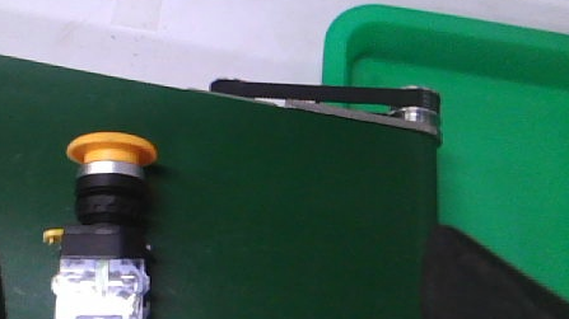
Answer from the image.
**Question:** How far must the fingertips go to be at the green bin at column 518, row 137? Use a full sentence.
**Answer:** The gap from the gripper tips to the green bin at column 518, row 137 is around 0.330 metres.

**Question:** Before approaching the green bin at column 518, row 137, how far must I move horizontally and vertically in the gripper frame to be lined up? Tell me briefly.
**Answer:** It's 0.185 metres to the right and 0.082 metres down.

